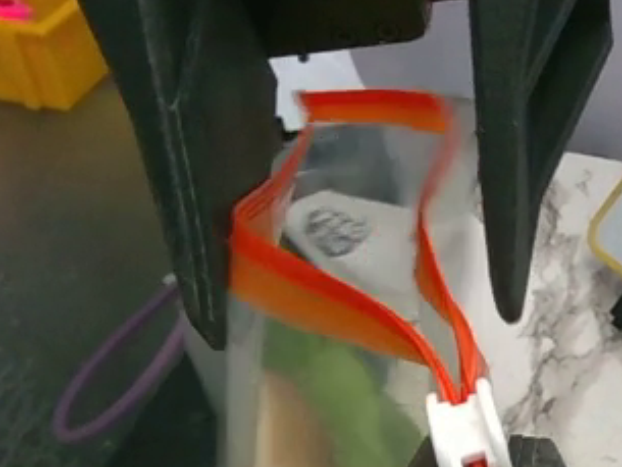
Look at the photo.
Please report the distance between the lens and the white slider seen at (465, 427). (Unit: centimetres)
roughly 12.3 centimetres

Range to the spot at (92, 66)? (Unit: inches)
roughly 33.5 inches

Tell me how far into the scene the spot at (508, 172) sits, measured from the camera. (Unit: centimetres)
roughly 14.5 centimetres

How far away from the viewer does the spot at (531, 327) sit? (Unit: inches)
roughly 22.6 inches

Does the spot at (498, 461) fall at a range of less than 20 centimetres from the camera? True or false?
true

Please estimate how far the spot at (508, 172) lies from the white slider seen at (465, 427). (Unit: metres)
roughly 0.045 metres

